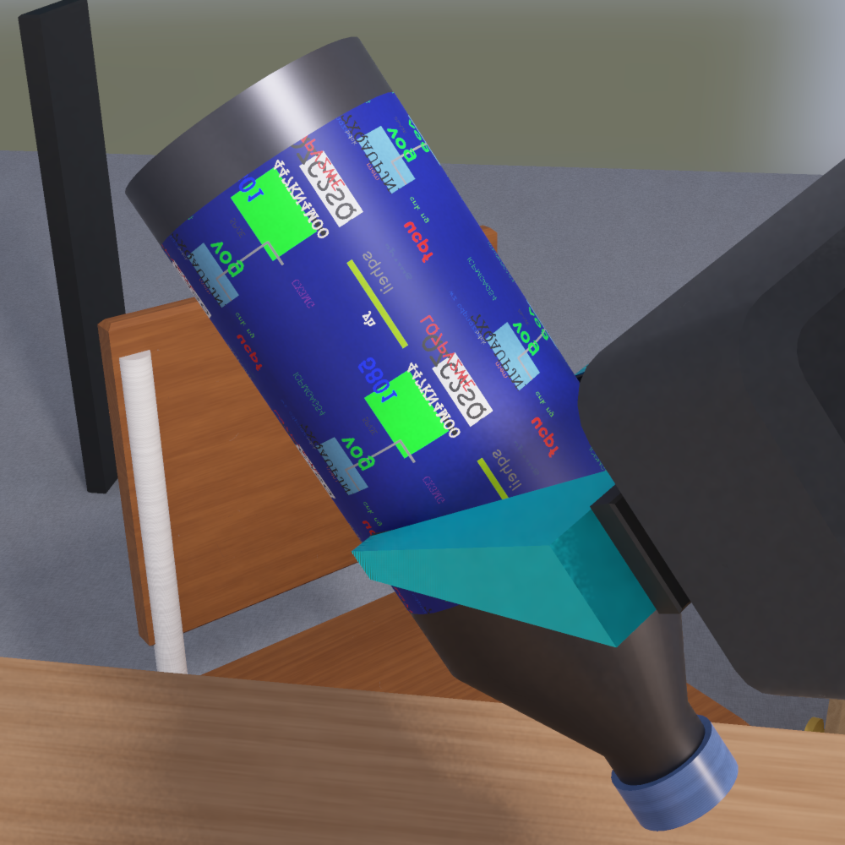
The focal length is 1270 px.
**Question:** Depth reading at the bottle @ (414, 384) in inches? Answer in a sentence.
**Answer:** The camera is 11.1 in from the bottle @ (414, 384).

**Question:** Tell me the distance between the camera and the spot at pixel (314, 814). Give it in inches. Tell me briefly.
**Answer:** Close to 17.1 in.

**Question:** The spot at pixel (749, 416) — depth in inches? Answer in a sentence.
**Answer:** Its depth is about 5.8 in.

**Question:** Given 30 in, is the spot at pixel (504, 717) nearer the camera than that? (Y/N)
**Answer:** Y

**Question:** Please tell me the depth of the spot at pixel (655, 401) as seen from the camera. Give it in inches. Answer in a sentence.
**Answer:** I'd say 6.4 in.

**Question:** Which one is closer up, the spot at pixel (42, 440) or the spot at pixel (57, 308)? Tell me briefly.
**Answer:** Looks like the spot at pixel (42, 440).

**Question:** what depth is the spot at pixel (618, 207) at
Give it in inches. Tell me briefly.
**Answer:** Maybe 167.4 in.

